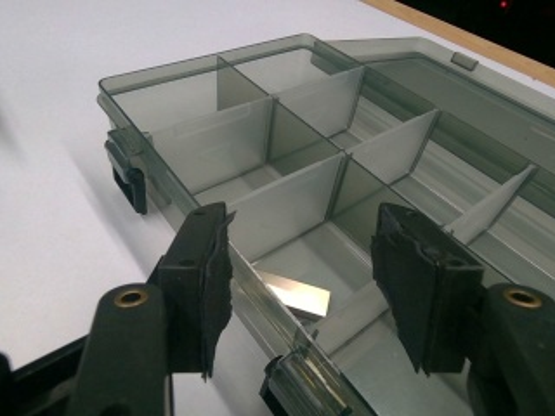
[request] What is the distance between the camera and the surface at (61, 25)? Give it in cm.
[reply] about 30.3 cm
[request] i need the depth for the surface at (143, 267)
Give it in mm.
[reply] about 154 mm
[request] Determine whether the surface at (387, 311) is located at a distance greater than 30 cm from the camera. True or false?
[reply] false
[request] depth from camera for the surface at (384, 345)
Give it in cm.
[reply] about 14.1 cm
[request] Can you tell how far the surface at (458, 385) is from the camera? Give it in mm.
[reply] about 135 mm
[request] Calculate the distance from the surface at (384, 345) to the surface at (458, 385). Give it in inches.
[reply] about 1.1 in
